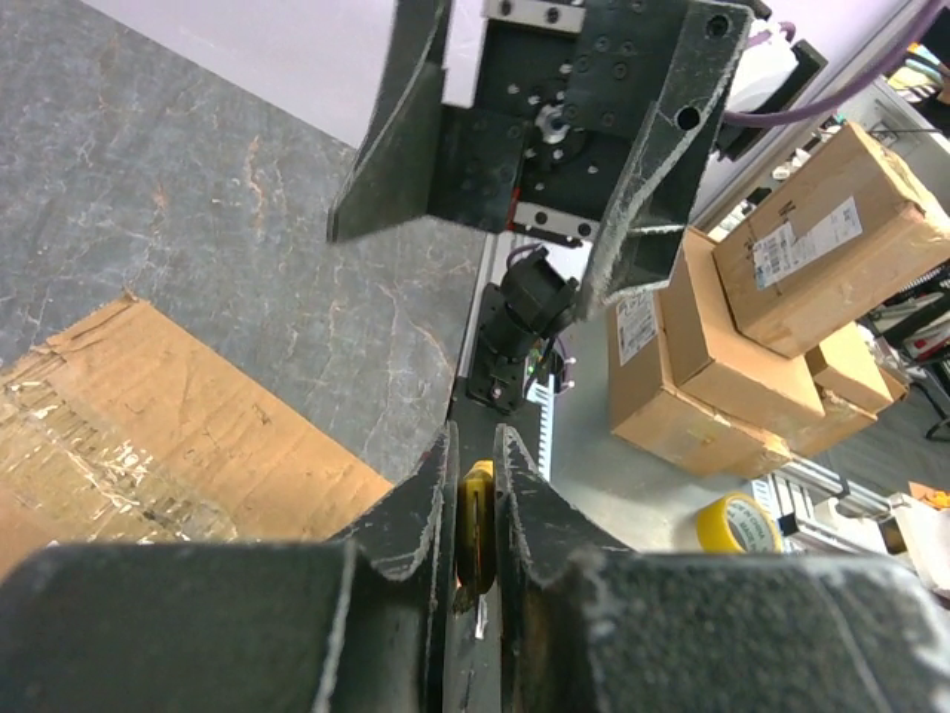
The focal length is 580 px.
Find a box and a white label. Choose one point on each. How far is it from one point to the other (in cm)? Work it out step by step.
Box: pixel (852, 226), depth ≈ 60.2 cm
White label: pixel (780, 253), depth ≈ 68.8 cm
Difference in the image plane ≈ 3.5 cm
Depth difference = 68.8 − 60.2 = 8.6 cm
Distance = √(difference in the image plane² + depth difference²) = √(3.5² + 8.6²) = 9.3 cm
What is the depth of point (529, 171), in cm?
26.4
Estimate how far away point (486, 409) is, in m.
0.669
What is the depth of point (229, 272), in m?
0.609
